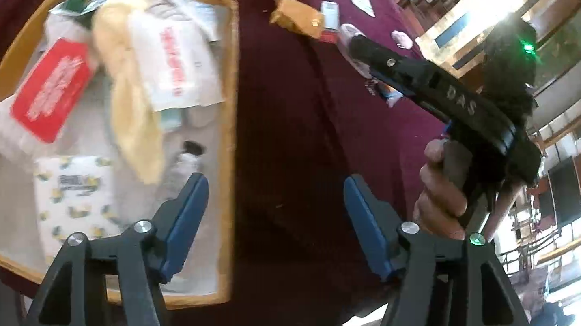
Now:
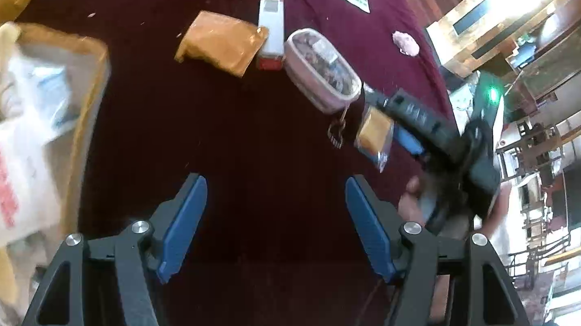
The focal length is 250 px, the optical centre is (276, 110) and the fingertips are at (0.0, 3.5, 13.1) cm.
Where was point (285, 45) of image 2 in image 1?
[337, 27]
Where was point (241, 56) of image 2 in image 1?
[315, 27]
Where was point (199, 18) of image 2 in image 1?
[284, 0]
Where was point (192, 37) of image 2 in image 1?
[282, 9]
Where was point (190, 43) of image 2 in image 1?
[283, 13]
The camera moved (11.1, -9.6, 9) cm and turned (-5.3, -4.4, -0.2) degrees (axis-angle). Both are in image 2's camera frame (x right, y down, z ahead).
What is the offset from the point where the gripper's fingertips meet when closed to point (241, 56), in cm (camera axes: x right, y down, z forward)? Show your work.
Same point in image 1: (315, 27)
Lens distortion: small
Without the rotation = (315, 27) rotated by (5.3, 4.4, 0.2) degrees = (337, -1)
Parallax in x = 337 - 241 = 96 px
Pixels from centre = 337 - 276 = 61 px
Depth = (focal length * move right - pixels from centre * move ahead) / parallax = (250 * 11.1 - 61 * 9) / 96 = (2775 - 549) / 96 = 2226 / 96 = 23.2 cm
Right of the camera ≈ -3.3 cm
Down from the camera ≈ -5.2 cm
Offset = (right, down, depth) - fingertips = (-3.3, -5.2, 23.2) - (0.0, 3.5, 13.1) = (-3.3, -8.7, 10.1) cm
Between the fingers? no
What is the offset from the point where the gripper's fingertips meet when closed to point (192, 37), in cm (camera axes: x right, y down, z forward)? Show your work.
Same point in image 1: (282, 9)
Lens distortion: too large to triangulate
Depth ≈ 21.1 cm
Right of the camera ≈ -7.6 cm
Down from the camera ≈ -6.7 cm
Offset = (right, down, depth) - fingertips = (-7.6, -6.7, 21.1) - (0.0, 3.5, 13.1) = (-7.6, -10.2, 8.0) cm
Between the fingers? no
